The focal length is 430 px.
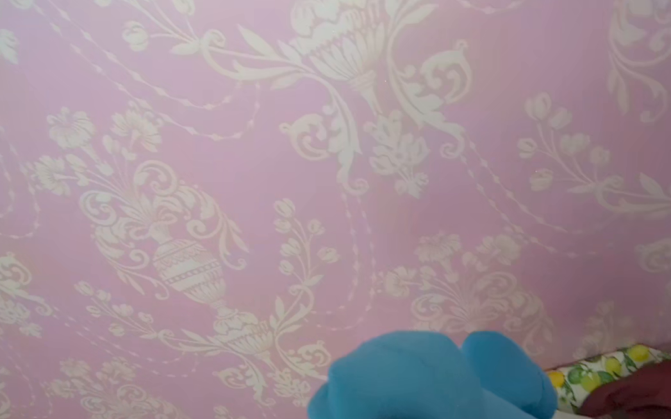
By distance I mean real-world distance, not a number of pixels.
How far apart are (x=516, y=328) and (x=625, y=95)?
293 mm

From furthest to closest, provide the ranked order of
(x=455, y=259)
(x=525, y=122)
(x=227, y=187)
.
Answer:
(x=455, y=259), (x=227, y=187), (x=525, y=122)

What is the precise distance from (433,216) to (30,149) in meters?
0.42

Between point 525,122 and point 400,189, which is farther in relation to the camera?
point 400,189

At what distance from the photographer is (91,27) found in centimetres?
36.1

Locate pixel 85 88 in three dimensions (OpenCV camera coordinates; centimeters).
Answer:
(-23.1, -10.6, 39.4)

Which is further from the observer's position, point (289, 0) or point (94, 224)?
point (94, 224)

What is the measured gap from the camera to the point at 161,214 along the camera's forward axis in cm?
47.6

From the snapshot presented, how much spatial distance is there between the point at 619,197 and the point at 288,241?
0.34 metres

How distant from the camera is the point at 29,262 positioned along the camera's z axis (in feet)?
1.75

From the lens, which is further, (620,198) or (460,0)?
(620,198)

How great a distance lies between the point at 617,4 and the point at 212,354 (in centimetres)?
59.0

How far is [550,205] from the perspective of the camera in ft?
1.43

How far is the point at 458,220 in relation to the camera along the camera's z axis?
45.4 centimetres

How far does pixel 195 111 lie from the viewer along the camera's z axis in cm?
40.0

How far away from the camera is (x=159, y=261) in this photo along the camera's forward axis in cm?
51.6

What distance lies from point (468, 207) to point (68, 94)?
0.40 metres

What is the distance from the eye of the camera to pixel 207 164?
434mm

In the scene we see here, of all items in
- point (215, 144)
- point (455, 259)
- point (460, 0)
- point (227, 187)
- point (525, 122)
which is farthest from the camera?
point (455, 259)

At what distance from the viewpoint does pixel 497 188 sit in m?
0.43

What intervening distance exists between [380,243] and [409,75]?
0.598 ft

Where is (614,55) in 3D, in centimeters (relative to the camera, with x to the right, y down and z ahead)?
(22.9, -11.9, 34.5)

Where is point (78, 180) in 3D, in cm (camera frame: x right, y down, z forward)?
(-27.1, -3.0, 45.7)
